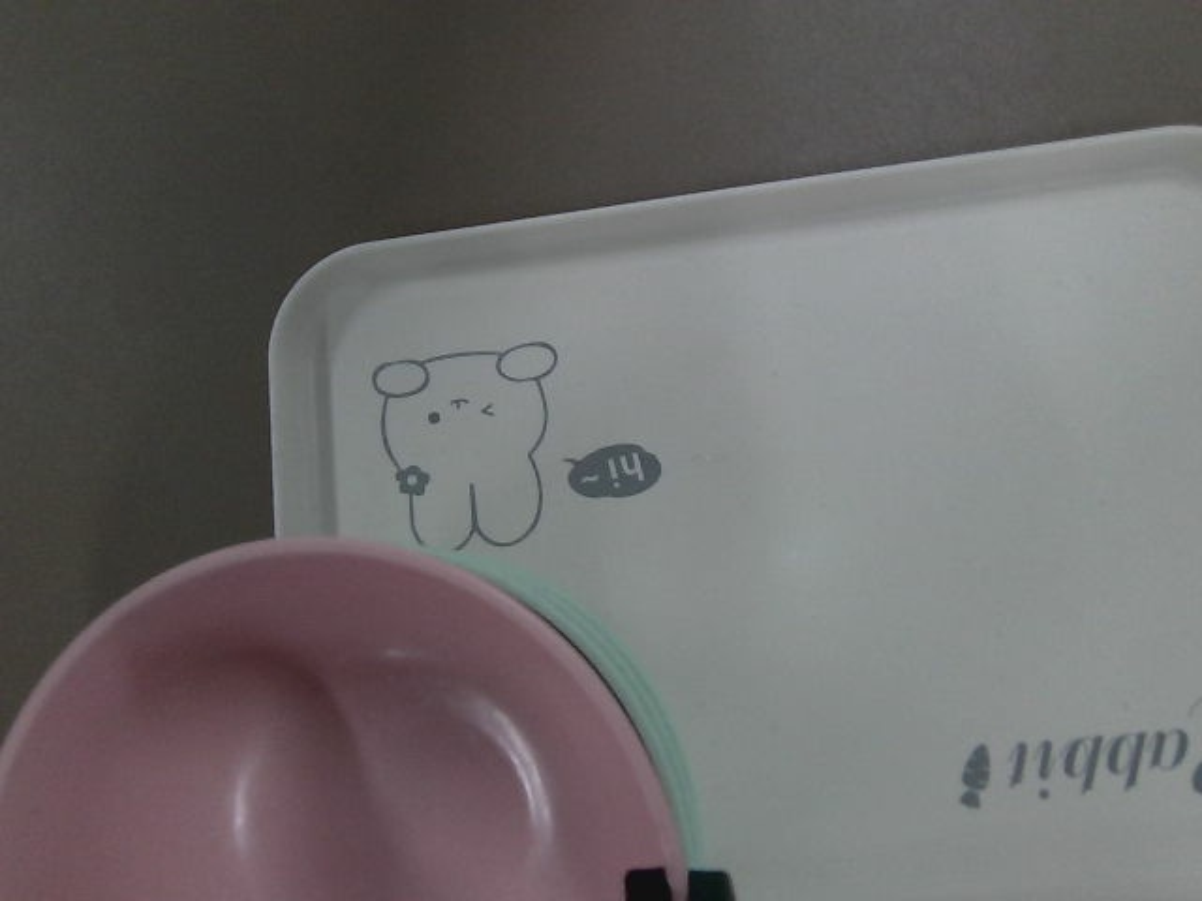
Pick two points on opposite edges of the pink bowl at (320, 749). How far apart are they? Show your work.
True size ≈ 13.4 cm
Edges: (15, 720), (628, 720)
Size in the image = 628 − 15 = 613 px
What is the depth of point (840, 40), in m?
0.276
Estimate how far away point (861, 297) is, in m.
0.262
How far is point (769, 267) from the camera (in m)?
0.267
